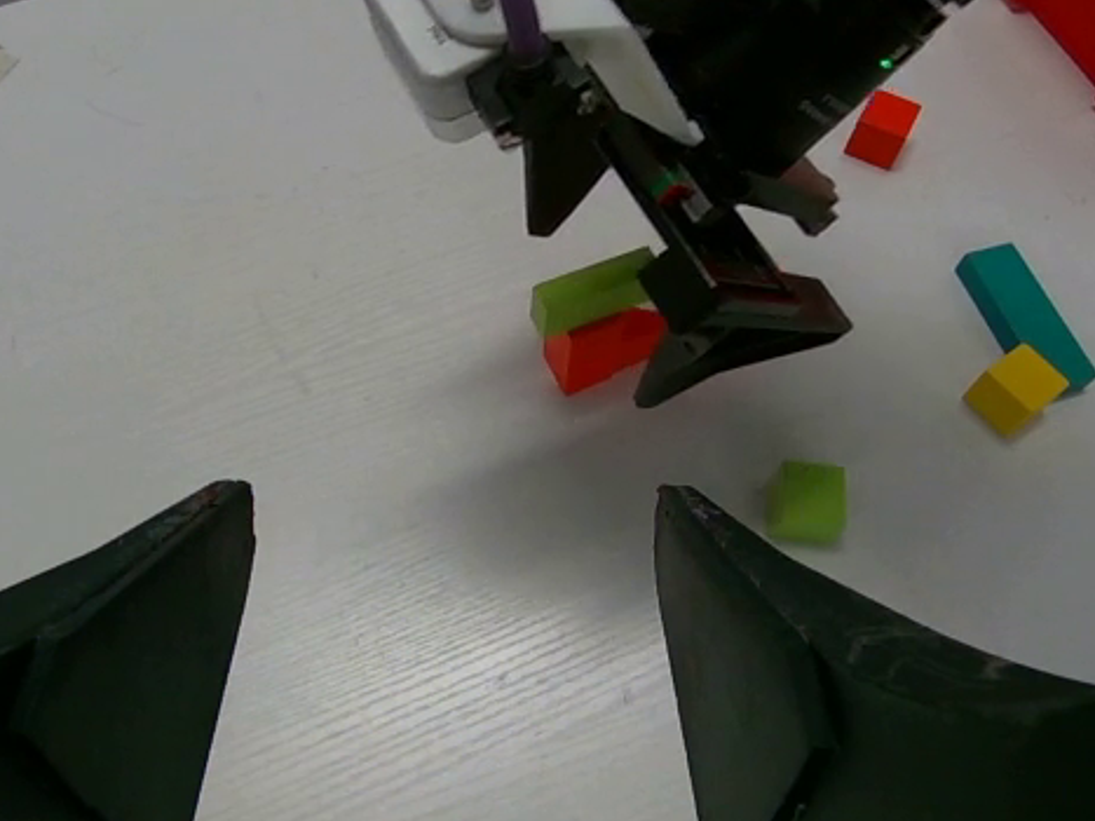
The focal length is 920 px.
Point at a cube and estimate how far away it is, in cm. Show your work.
Location: (1011, 392)
Opposite edges: (985, 420), (1045, 360)
Apparent size = sqrt((1045 - 985)**2 + (420 - 360)**2) = 85 px
True size ~ 3.4 cm
Distance = focal length * true size / apparent size = 920 * 3.4 / 85 = 36.8 cm
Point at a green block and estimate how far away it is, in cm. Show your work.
Location: (810, 491)
Opposite edges: (806, 463), (806, 543)
Apparent size = 543 - 463 = 80 px
True size ~ 3.2 cm
Distance = focal length * true size / apparent size = 920 * 3.2 / 80 = 36.8 cm
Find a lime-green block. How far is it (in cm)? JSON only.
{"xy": [596, 292], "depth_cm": 35.5}
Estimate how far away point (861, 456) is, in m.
0.40
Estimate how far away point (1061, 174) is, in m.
0.47
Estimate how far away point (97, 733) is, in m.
0.09
